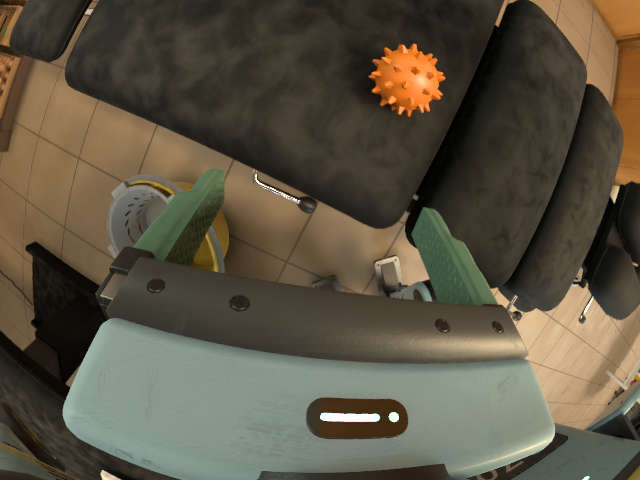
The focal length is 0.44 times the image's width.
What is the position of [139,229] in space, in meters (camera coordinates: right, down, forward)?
(-0.548, -0.032, 0.725)

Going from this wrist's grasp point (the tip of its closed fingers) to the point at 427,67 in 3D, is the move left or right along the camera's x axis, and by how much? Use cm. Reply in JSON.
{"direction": "right", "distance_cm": 9.9}

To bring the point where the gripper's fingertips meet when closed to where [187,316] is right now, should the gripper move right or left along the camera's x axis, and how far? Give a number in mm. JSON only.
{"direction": "left", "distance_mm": 30}

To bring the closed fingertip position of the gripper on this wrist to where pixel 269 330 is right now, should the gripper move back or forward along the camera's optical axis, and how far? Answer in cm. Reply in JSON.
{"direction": "back", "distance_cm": 9.6}

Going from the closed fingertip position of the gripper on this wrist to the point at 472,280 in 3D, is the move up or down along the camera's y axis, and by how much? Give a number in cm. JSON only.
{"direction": "down", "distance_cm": 3.7}

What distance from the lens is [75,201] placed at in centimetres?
79.5

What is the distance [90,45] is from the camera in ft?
0.719

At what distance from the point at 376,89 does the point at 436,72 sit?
6.5cm

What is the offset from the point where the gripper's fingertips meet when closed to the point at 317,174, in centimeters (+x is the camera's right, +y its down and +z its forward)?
(-0.5, -5.5, 16.6)

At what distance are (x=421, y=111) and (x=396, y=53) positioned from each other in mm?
64

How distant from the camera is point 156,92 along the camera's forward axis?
0.263 metres

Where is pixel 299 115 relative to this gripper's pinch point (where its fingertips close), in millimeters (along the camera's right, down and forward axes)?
(-25, -116, 134)

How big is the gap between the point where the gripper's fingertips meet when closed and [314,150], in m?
0.170

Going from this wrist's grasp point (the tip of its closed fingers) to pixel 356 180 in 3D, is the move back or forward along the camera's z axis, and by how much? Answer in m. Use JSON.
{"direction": "forward", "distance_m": 0.166}

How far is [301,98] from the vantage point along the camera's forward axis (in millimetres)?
280

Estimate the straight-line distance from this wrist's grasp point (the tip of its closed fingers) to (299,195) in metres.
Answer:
0.749

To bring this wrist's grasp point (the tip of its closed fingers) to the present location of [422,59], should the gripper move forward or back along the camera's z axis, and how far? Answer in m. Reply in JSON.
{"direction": "forward", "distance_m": 0.064}

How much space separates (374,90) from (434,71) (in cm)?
6.5

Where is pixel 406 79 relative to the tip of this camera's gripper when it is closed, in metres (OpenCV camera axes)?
(0.078, -0.128, 0.070)

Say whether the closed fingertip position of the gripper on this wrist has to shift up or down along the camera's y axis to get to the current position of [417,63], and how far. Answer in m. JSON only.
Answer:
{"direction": "up", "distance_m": 0.145}
